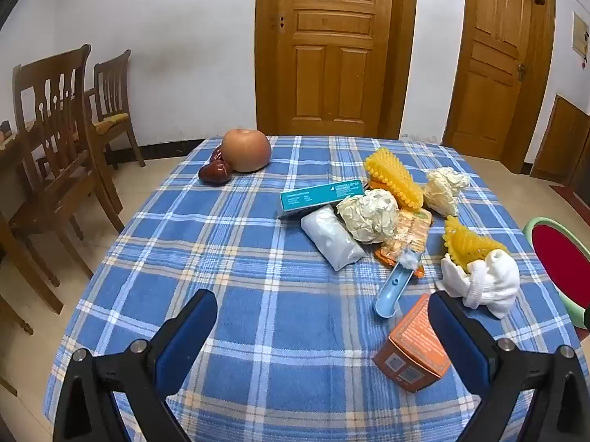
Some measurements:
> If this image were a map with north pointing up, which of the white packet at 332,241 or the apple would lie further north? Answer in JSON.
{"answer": "the apple"}
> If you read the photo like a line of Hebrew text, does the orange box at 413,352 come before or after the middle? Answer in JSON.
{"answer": "before"}
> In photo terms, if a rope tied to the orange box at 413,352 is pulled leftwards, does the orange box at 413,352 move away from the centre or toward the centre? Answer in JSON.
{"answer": "toward the centre"}
